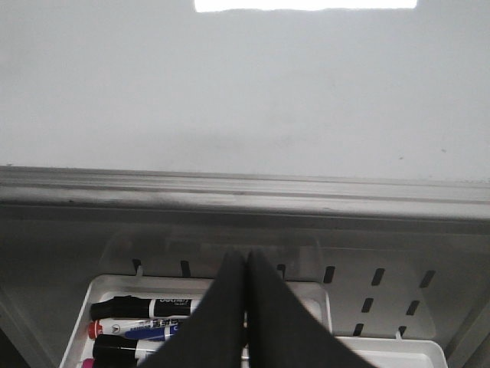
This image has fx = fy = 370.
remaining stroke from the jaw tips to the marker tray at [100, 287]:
0.174 m
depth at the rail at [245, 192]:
0.197 m
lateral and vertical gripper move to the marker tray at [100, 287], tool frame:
Left: 0.125 m / down: 0.134 m
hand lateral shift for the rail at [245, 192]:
Left: 0.001 m
